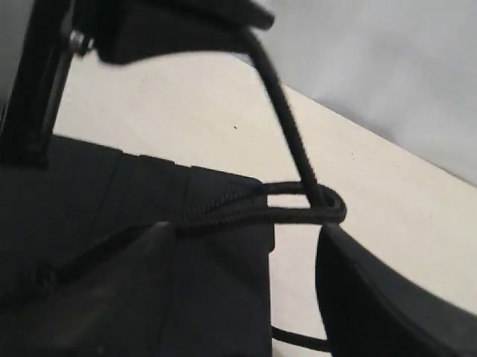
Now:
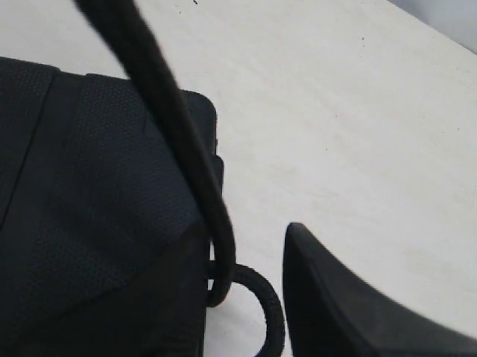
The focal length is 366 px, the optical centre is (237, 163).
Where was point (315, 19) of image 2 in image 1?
[318, 134]
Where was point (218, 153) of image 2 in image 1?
hidden
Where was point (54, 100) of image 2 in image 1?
[176, 176]
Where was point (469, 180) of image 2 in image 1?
[446, 246]
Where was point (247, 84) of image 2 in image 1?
[275, 176]
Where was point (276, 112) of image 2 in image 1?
[297, 195]
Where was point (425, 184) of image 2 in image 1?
[412, 247]
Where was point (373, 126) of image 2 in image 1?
[368, 206]
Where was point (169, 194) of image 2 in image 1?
[246, 230]
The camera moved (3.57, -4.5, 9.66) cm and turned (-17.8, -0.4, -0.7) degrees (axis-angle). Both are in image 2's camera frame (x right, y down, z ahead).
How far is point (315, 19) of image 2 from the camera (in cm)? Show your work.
Same point in image 1: (318, 134)
Lens distortion: small
Corrected for the turn = (318, 134) rotated by (17.8, 0.4, 0.7) degrees = (328, 14)
Disparity in x = 328 - 315 = 13 px
Pixels from centre = 328 - 237 = 91 px
Depth = (focal length * move right - pixels from centre * move ahead) / disparity = (366 * 3.57 - 91 * 9.66) / 13 = (1306.62 - 879.06) / 13 = 427.56 / 13 = 32.9 cm
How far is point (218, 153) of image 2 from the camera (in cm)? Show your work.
Same point in image 1: hidden, so can't triangulate
Depth ~ 23.7 cm
